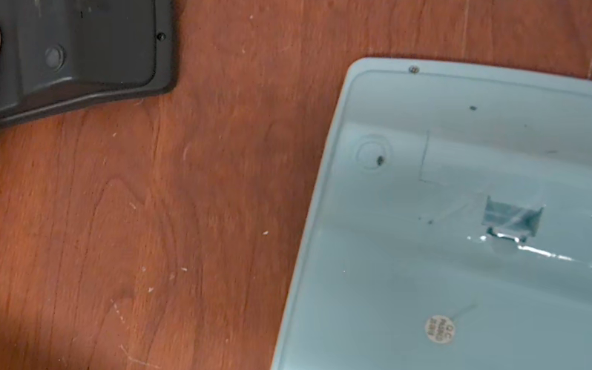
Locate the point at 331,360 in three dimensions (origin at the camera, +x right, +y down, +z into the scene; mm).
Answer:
(11, 60, 192)

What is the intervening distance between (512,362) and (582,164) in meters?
0.064

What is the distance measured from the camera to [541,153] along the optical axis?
193 mm

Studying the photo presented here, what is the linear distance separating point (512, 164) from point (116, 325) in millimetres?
160

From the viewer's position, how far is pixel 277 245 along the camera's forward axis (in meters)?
0.214

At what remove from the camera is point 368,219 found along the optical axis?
0.642ft

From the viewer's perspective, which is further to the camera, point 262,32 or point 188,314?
point 262,32

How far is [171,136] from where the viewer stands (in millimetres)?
227

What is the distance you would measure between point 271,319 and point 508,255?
0.277 ft

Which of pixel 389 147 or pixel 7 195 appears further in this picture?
pixel 7 195

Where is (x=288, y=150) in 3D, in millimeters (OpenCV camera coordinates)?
(-5, -14, 223)

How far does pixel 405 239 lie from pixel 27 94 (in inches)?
6.60

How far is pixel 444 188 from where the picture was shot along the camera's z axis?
0.192 meters

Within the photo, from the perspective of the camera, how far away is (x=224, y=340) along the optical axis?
20.5 centimetres

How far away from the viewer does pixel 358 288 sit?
0.640 feet

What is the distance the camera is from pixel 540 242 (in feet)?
0.619

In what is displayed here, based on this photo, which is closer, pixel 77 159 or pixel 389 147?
pixel 389 147

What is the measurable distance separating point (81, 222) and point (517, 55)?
0.193 meters

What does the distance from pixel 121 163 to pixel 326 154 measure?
95mm

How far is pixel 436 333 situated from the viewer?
0.629ft

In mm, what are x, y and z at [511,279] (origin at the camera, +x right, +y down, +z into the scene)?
(67, 30, 191)
